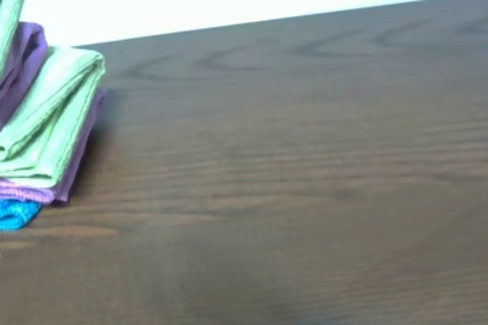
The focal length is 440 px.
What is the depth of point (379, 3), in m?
0.59
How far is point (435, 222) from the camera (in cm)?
30.2
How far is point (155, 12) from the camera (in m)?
0.56
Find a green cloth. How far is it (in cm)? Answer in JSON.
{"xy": [34, 143], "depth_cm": 31.8}
